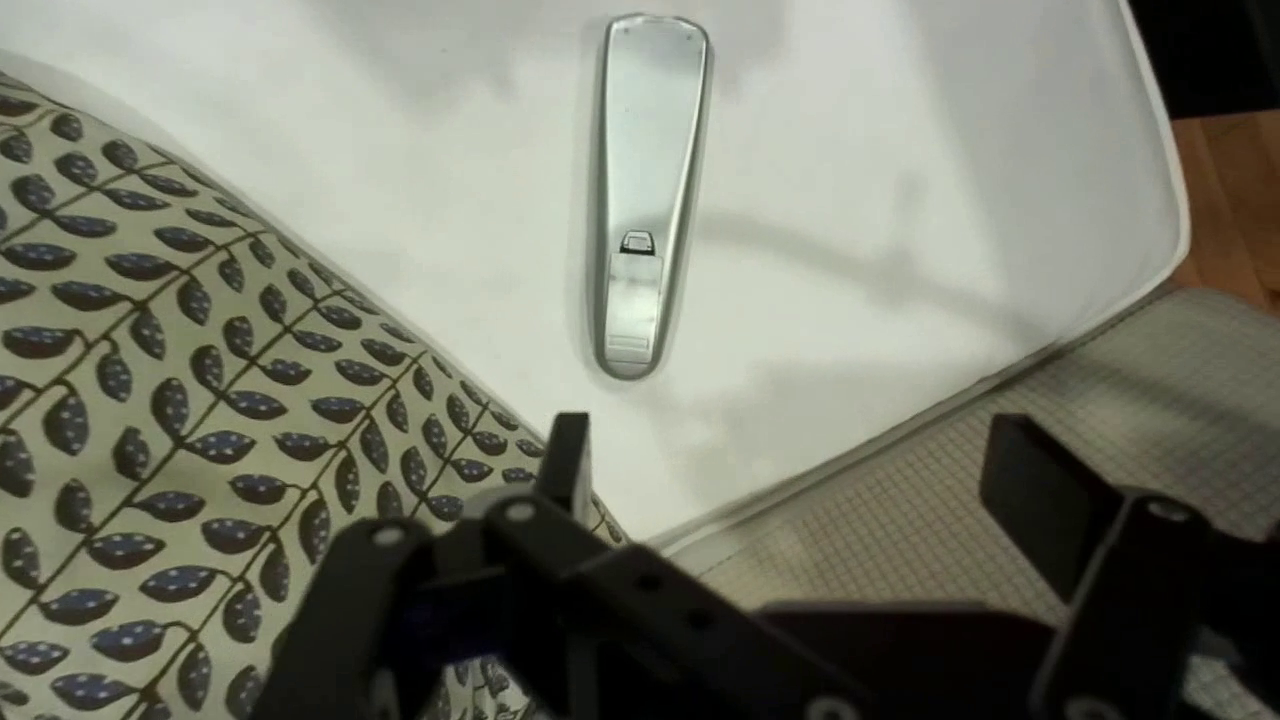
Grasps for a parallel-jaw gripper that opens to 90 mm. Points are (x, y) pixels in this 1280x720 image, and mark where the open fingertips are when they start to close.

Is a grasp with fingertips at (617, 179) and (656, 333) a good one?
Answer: No

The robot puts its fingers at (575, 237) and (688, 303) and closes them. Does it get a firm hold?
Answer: Yes

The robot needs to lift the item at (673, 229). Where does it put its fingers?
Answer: [[581, 260], [697, 257]]

